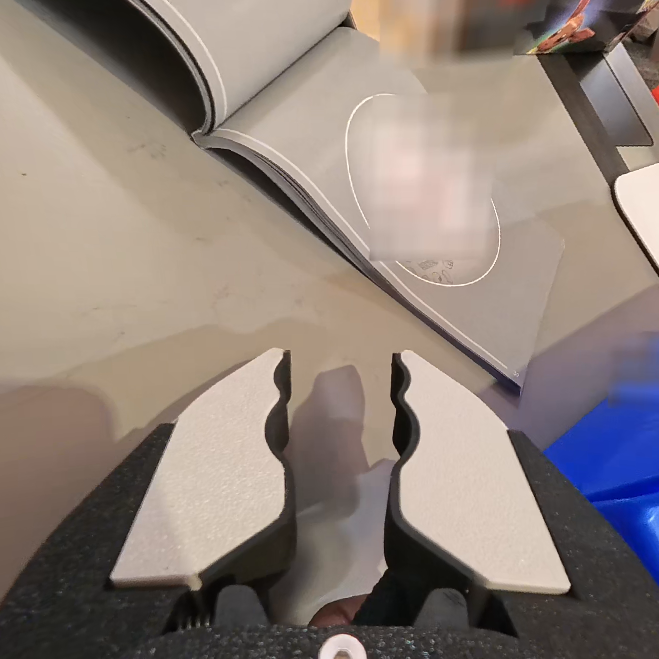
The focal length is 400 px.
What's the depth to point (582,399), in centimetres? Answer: about 22.0 centimetres
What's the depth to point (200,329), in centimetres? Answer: about 15.2 centimetres
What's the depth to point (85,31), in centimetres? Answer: about 18.8 centimetres
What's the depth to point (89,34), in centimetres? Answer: about 18.8 centimetres
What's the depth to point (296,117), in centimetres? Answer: about 19.6 centimetres
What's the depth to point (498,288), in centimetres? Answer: about 22.4 centimetres
